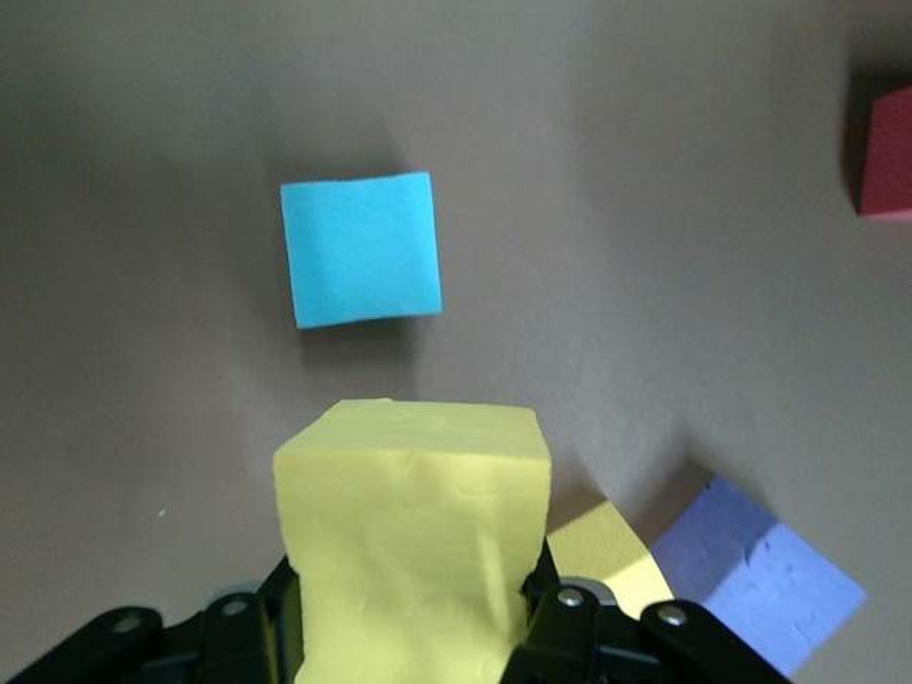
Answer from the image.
- Should the photographer's focus distance for the yellow block near (413, 505) be set farther or nearer compared with that for the sky blue block near (359, 235)?
= nearer
- If the yellow block near (413, 505) were spun around to face directly away from the pink block near (888, 170), which side of the picture would it be facing, right or left?
= left
- After a 180-degree roll of the camera about its lens axis, is the sky blue block near (359, 235) pictured to the right or left of the pink block near (888, 170)?
= right
- If a sensor reports each object's distance from the lens in meters, which reading would be higher, the yellow block near (413, 505) or the sky blue block near (359, 235)?
= the sky blue block
